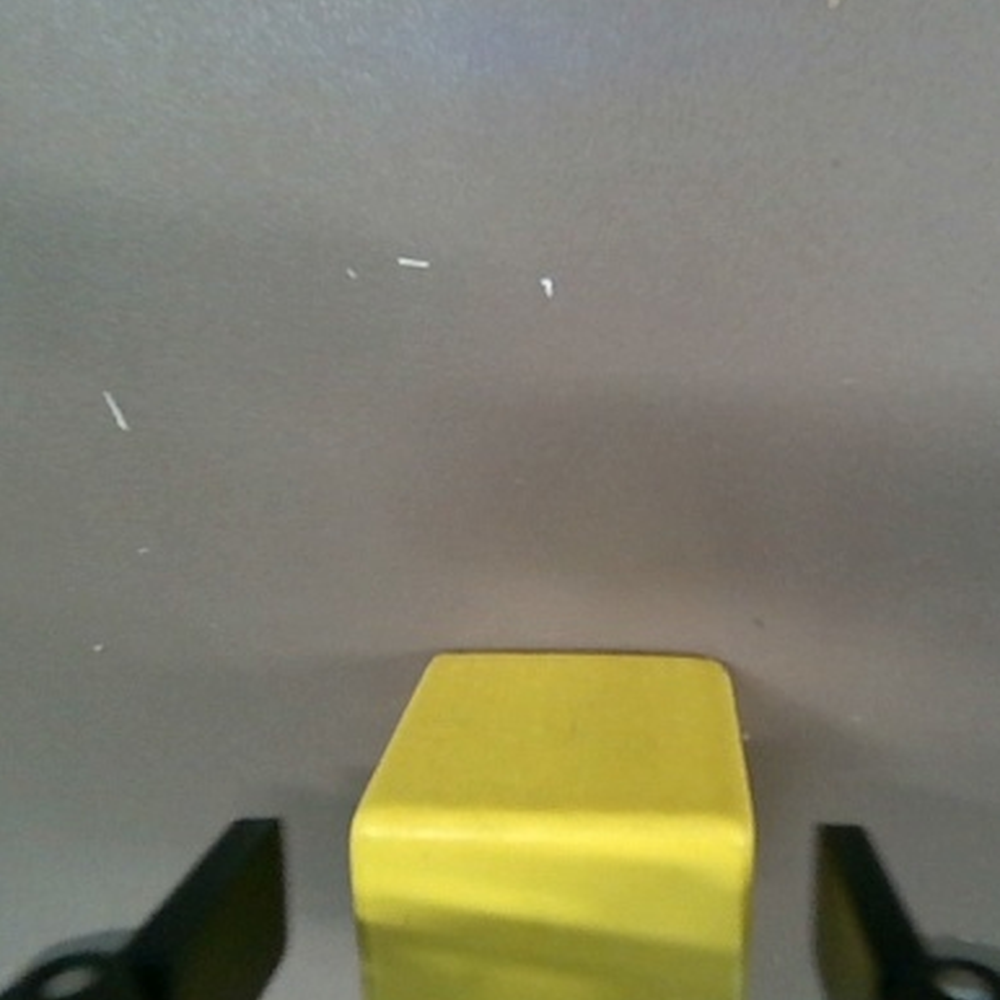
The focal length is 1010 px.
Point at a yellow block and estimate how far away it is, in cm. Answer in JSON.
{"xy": [553, 832], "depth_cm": 12.1}
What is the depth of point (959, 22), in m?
0.14
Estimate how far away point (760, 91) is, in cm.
14.2
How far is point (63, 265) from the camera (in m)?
0.15
